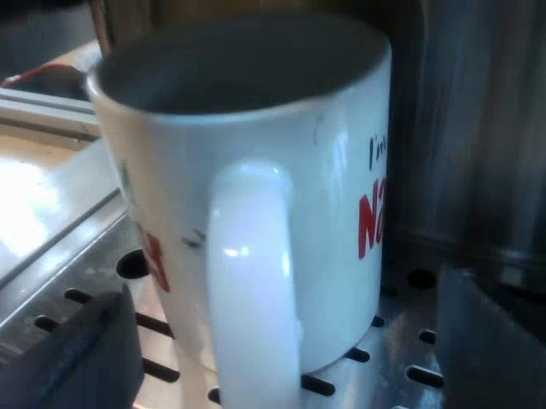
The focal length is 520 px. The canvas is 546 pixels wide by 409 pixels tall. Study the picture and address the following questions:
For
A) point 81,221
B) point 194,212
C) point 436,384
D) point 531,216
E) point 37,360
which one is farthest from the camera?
point 81,221

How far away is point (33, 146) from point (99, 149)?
0.399 feet

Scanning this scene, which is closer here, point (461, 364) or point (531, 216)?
point (461, 364)

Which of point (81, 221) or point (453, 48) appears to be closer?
point (453, 48)

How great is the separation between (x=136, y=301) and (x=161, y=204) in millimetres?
86

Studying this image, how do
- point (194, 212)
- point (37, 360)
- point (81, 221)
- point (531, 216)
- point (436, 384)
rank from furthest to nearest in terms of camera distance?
point (81, 221) → point (531, 216) → point (436, 384) → point (194, 212) → point (37, 360)

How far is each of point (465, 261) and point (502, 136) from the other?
0.050 meters

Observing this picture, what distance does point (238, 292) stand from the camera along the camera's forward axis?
0.095 metres

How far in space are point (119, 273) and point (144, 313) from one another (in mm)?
30

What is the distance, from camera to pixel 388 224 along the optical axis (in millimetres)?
219

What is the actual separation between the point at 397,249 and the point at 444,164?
3.9cm

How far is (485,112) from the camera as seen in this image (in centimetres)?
17.5

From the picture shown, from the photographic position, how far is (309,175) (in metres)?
0.122

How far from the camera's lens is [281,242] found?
10.0cm

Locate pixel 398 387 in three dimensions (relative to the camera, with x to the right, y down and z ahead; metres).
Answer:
(0.036, 0.053, 0.161)

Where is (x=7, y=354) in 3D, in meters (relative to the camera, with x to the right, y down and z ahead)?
(-0.097, 0.050, 0.186)

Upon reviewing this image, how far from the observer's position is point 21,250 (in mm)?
248

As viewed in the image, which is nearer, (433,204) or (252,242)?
(252,242)

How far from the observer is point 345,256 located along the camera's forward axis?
0.477 feet

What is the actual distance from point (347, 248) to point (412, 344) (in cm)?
5.1

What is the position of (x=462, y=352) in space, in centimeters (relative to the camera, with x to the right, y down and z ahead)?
(3.4, 2.6, 9.7)

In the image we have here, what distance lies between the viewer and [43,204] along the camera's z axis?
0.921 ft

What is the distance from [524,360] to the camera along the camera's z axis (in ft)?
0.257
